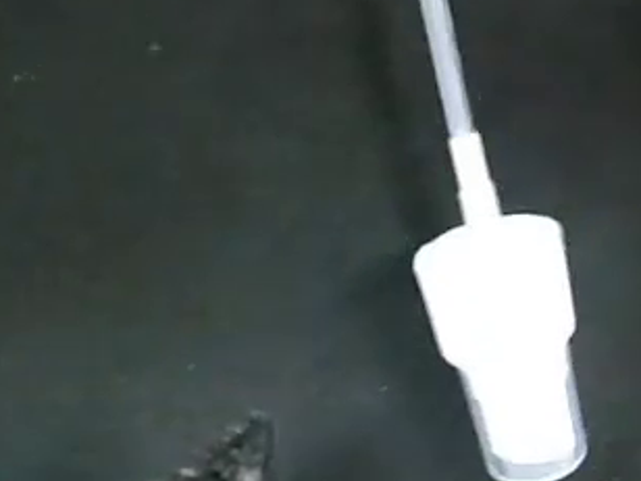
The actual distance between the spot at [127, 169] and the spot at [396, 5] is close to 2.0 in.
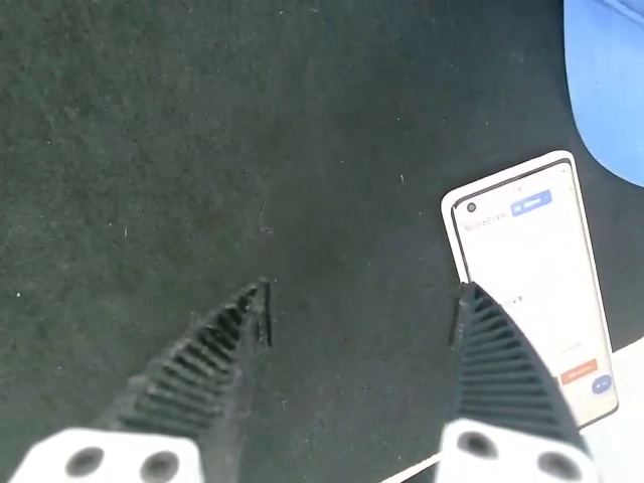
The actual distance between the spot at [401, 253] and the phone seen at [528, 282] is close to 2.8 in.
